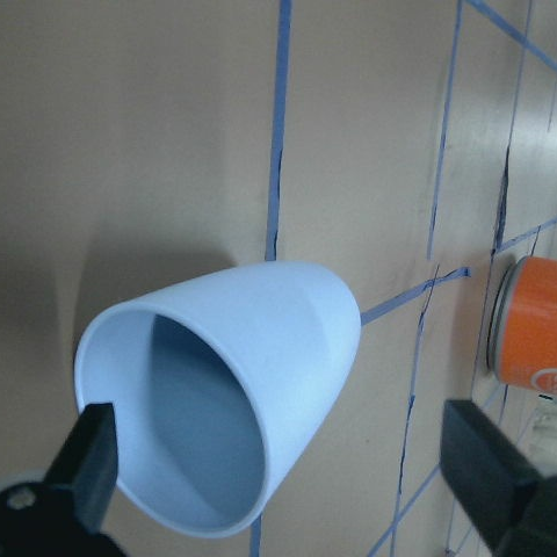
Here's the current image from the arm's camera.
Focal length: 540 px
The cup seen at (280, 339): how wide? Report lengths in mm. A rough figure will do.
74

The cup seen at (280, 339) — depth? Report lengths in mm. A rough figure will do.
170

